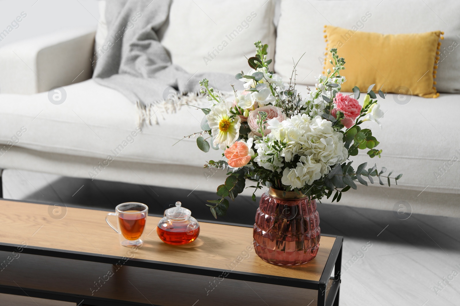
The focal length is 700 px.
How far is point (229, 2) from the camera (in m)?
3.168
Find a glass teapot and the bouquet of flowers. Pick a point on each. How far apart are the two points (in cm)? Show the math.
Glass teapot: pixel (178, 226), depth ~ 185.8 cm
Bouquet of flowers: pixel (291, 135), depth ~ 157.0 cm
Offset across the image ~ 36.4 cm
Depth offset = 185.8 - 157.0 = 28.8 cm
Distance = sqrt(offset across the image**2 + depth offset**2) = sqrt(36.4**2 + 28.8**2) = 46.4 cm
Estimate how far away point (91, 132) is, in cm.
264.4
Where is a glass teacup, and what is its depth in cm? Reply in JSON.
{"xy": [130, 222], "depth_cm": 182.9}
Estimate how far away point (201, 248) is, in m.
1.855
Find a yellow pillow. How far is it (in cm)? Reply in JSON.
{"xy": [386, 60], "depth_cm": 280.2}
